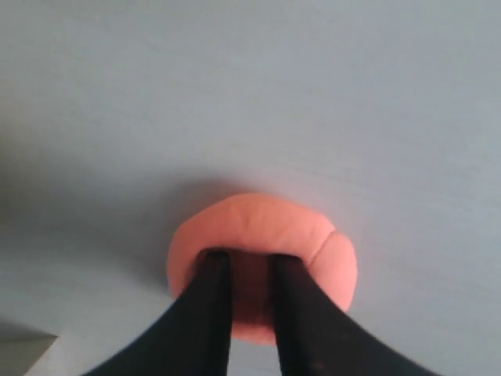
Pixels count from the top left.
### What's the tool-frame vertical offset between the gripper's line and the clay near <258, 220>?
Up: 2.1 cm

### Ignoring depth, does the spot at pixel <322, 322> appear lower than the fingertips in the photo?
Yes

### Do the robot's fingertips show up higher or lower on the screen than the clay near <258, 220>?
Lower

